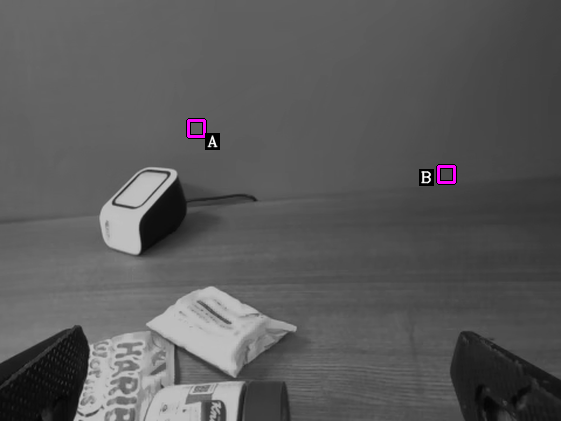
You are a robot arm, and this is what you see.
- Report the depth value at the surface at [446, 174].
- 59.1 cm
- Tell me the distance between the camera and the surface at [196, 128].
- 59.7 cm
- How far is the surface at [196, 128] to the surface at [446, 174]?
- 39.5 cm
